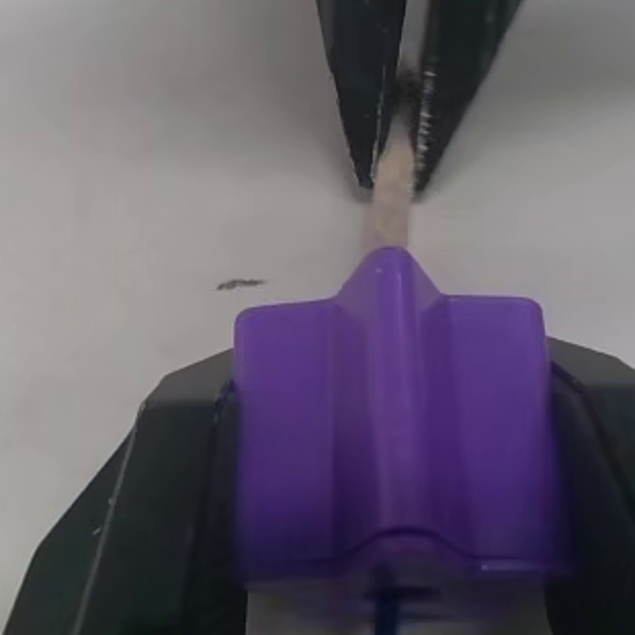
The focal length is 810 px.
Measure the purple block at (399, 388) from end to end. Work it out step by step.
Real size ≈ 3.2 cm
Edge pixels: (396, 248), (404, 588)
Apparent size = sqrt((404 - 396)^2 + (588 - 248)^2) = 340 px
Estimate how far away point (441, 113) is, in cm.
10.7
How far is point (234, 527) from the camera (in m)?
0.07
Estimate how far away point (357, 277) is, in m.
0.08
